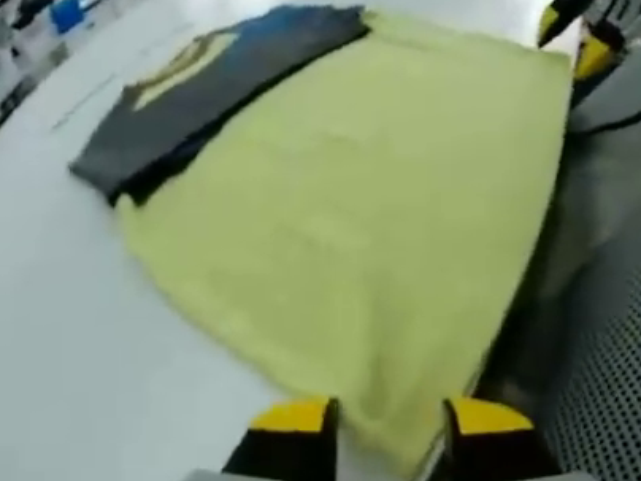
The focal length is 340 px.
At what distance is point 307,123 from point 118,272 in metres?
0.162

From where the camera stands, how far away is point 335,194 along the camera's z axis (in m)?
0.189

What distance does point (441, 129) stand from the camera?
0.206 metres

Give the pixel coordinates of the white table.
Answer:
(11, 361)

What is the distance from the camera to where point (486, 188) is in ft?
0.575

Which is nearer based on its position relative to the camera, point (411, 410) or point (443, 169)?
point (411, 410)

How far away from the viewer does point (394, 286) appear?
0.504 ft

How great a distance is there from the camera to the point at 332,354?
0.142m

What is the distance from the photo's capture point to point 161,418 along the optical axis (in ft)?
0.454

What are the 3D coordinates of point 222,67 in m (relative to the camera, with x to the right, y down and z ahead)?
(-0.105, -0.172, 0.301)

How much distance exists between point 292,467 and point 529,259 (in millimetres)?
146

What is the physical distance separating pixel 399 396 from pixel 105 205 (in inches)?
9.85

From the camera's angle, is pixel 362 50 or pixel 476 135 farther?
pixel 362 50

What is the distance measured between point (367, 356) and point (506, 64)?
0.924ft

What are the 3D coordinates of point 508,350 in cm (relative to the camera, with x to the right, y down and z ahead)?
(8.8, 5.3, 13.8)

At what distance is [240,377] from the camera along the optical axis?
14.4cm

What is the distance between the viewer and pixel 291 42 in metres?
0.306
